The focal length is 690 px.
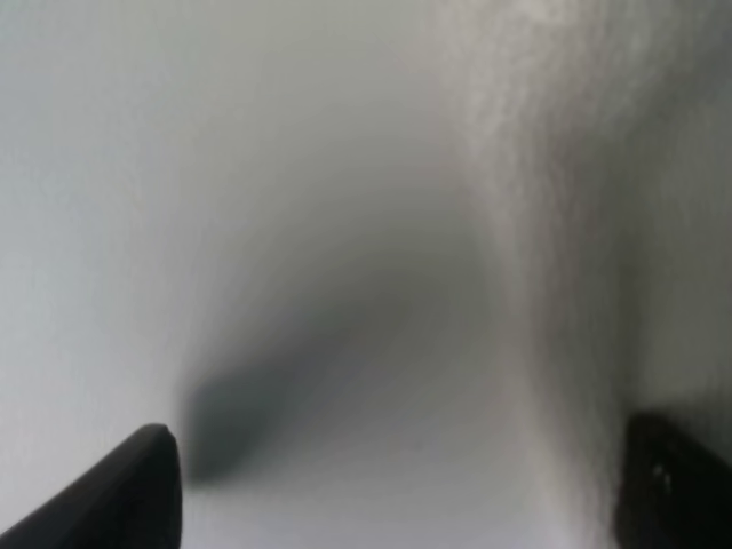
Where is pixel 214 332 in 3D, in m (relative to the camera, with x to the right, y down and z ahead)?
(-0.026, 0.010, 0.119)

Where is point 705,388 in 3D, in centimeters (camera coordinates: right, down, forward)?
(4.7, 1.6, 9.8)

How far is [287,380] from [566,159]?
5.8 centimetres

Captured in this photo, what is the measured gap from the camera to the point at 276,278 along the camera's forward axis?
116 mm

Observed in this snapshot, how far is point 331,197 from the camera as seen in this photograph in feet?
0.369

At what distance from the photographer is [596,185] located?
97 millimetres

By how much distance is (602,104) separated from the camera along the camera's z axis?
93 mm

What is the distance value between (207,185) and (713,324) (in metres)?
0.078

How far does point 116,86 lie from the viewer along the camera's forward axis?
0.360 ft

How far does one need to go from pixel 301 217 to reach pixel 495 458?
5.3cm

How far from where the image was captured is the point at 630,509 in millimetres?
97

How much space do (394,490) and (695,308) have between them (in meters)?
0.060

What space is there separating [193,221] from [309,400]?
0.036 metres

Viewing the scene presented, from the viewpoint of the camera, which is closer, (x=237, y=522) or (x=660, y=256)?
(x=660, y=256)

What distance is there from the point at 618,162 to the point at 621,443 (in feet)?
0.130

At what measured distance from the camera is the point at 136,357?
4.72 inches

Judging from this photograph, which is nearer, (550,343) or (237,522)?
(550,343)

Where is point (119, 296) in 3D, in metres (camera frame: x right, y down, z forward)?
(-0.041, 0.004, 0.118)

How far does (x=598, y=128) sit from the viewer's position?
9.4cm

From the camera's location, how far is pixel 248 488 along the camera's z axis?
0.410ft
